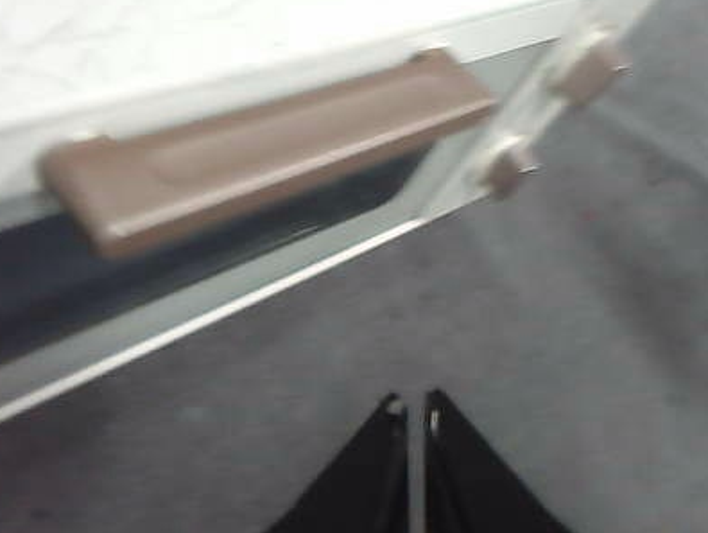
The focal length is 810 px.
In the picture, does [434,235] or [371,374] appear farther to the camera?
[434,235]

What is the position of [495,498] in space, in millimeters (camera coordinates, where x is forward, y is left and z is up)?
(88, -15, -25)

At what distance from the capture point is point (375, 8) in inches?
9.17

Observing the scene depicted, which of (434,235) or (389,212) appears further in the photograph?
(434,235)

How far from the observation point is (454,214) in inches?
19.37

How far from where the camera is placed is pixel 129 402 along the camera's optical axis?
0.358 metres

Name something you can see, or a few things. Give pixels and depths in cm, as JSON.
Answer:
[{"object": "handle", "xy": [269, 148], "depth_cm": 20.7}]

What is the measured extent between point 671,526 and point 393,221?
22.0 cm

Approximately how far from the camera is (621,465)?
44.0 cm

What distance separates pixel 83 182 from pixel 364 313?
0.840 feet

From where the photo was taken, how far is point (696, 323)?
0.523 metres

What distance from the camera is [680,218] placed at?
0.577m

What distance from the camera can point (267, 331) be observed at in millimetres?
401

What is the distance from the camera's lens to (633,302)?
1.679ft

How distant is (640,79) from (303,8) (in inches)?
20.11

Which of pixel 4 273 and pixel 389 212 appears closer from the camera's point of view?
pixel 4 273

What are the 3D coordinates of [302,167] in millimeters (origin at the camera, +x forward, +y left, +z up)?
(207, 13, 25)

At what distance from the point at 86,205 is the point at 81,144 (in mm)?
16
